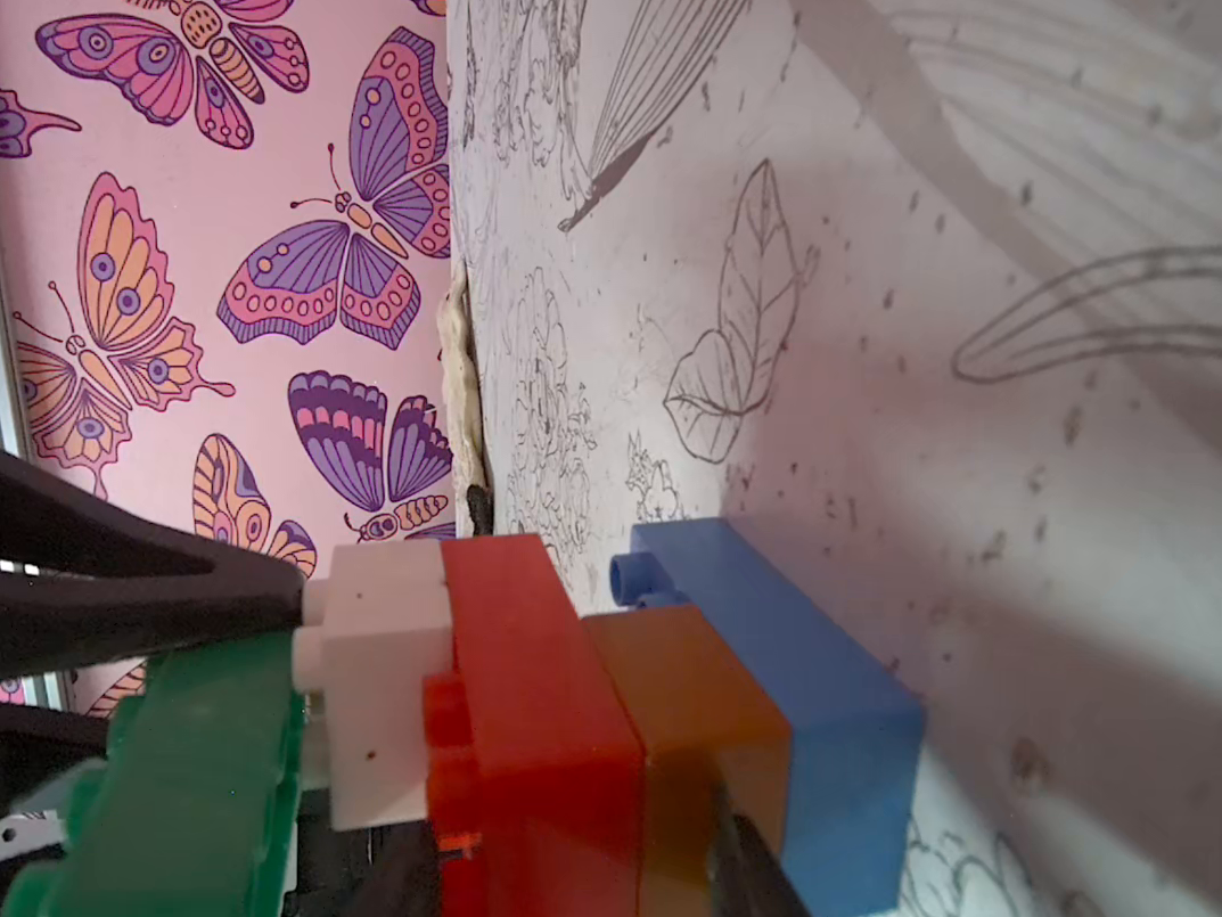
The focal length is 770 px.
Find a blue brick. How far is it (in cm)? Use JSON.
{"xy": [854, 715], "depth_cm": 9.8}
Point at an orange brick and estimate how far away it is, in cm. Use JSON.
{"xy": [710, 725], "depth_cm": 9.7}
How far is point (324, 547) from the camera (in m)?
0.777
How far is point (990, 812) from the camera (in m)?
0.090
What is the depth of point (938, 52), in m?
0.093
